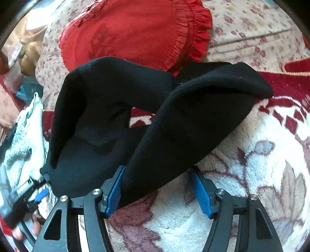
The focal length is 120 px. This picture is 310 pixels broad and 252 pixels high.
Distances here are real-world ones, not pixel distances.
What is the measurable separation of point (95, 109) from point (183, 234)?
8.66 inches

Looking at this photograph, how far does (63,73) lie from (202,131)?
24.02 inches

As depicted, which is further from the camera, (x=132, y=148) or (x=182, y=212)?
(x=132, y=148)

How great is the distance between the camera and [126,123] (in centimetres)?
18.2

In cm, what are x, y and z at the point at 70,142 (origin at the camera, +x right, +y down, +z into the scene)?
(-16.9, 1.1, 19.4)

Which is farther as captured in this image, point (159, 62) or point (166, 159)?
point (159, 62)

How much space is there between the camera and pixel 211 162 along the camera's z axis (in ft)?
0.383

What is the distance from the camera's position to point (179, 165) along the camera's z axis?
3.83 inches

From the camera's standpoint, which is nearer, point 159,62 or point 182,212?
point 182,212

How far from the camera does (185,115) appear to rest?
0.270ft

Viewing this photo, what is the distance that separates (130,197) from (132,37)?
0.271 meters

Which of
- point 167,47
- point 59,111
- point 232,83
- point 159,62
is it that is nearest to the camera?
point 232,83

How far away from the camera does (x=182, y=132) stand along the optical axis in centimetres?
8.6

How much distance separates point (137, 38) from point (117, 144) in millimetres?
211

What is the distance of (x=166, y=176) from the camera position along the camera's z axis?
99mm

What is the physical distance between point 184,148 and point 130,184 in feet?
0.179

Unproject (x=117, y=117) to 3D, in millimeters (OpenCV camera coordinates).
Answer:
(-62, -31, 185)

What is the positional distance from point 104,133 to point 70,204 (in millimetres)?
124

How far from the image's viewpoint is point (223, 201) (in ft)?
0.201

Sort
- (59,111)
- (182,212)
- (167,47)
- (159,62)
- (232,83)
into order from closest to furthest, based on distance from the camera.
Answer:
(232,83), (182,212), (59,111), (167,47), (159,62)

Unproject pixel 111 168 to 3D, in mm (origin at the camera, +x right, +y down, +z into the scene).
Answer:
(-56, 39, 139)

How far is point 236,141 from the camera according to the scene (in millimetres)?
112

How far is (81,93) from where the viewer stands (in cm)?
16.6
